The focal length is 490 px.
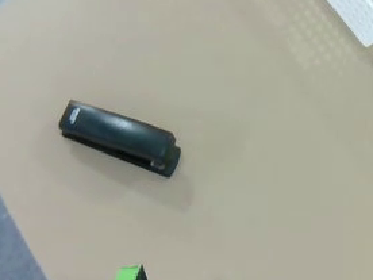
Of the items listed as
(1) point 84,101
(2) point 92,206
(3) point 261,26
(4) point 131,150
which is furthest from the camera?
(3) point 261,26

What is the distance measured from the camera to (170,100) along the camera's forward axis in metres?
0.514

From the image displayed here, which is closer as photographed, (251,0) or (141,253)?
(141,253)

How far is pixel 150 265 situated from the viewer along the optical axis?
464mm

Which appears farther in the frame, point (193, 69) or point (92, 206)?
point (193, 69)

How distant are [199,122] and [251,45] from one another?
109 mm

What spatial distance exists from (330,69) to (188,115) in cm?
17.0

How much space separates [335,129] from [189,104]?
16.0 centimetres

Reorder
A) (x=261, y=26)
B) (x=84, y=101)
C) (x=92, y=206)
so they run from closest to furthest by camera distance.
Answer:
(x=92, y=206) < (x=84, y=101) < (x=261, y=26)

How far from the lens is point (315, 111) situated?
1.699 feet

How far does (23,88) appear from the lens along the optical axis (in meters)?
0.511

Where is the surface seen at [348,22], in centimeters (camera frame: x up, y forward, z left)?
(13.9, 54.4, -18.8)

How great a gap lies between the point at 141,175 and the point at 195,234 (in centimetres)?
8.0

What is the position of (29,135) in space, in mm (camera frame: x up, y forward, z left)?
(4, 497, 165)

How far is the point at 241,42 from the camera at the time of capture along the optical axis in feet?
1.764

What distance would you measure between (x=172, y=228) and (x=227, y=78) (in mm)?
169

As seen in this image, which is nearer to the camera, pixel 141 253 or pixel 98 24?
pixel 141 253

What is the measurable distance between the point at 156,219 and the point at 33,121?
165 mm

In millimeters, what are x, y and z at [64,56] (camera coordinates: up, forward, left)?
(91, 524, 136)

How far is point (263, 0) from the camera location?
0.556 metres

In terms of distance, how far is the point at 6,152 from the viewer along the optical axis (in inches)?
19.30

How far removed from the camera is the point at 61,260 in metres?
0.462

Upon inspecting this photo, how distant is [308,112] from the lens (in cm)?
51.7
